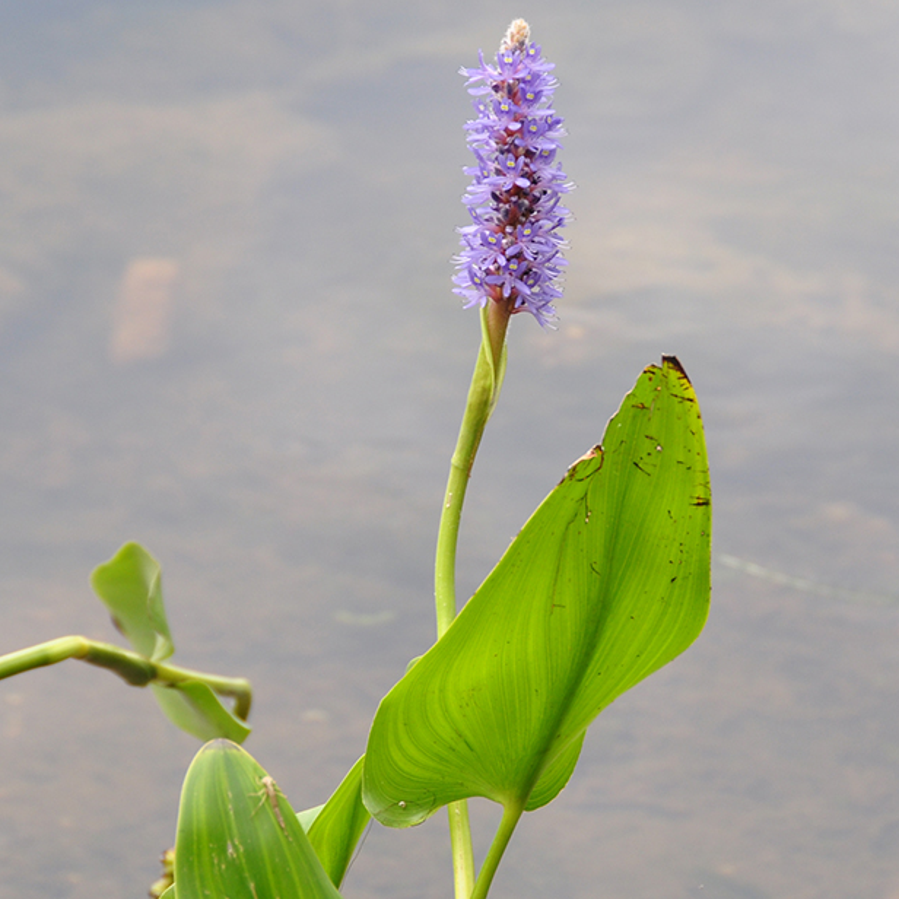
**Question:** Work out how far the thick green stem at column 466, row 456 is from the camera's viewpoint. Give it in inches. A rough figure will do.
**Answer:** About 21 inches.

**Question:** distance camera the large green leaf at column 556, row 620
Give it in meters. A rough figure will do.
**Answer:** About 0.48 meters.

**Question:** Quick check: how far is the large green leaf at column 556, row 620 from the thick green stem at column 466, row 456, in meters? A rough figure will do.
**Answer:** About 0.07 meters.

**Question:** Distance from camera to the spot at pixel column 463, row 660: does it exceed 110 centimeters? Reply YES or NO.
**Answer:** NO.

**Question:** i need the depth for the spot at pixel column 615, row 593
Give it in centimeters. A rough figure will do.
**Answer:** About 49 centimeters.

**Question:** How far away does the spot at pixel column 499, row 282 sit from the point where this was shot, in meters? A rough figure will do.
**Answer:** About 0.51 meters.

